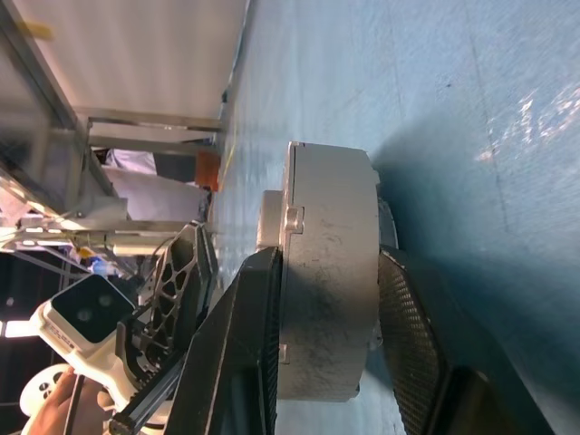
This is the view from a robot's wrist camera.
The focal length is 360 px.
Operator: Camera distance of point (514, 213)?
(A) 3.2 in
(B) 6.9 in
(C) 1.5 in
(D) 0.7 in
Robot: A
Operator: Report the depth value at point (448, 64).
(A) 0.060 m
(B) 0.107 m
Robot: B
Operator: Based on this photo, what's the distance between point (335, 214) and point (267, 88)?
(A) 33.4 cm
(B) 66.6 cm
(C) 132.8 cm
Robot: A
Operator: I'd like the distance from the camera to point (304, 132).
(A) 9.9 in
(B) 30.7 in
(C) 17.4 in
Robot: A
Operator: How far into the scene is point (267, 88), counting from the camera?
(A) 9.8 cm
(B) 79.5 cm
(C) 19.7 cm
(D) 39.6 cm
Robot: D
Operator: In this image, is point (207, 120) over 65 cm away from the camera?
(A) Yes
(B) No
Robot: A
